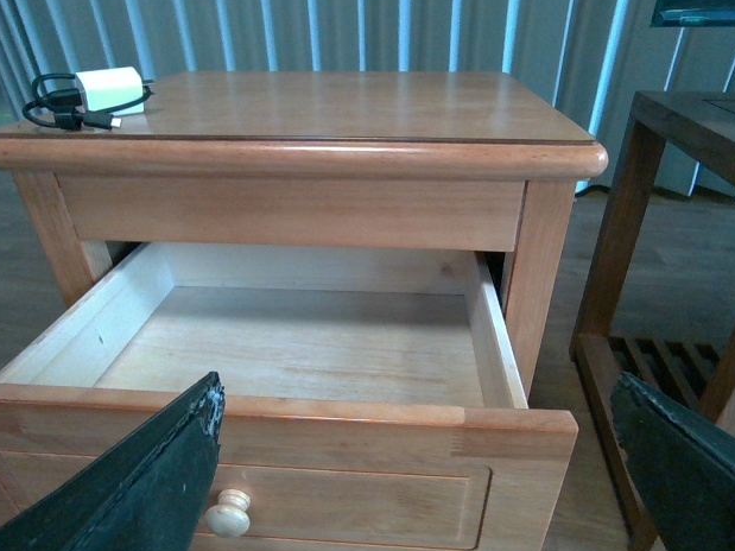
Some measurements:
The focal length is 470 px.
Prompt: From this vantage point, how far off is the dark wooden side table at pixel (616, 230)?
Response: 28.7 inches

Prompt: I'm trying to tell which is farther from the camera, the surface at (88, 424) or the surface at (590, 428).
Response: the surface at (590, 428)

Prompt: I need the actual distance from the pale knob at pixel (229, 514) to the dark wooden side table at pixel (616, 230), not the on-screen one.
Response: 27.2 inches

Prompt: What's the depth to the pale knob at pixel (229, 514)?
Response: 10.3 inches

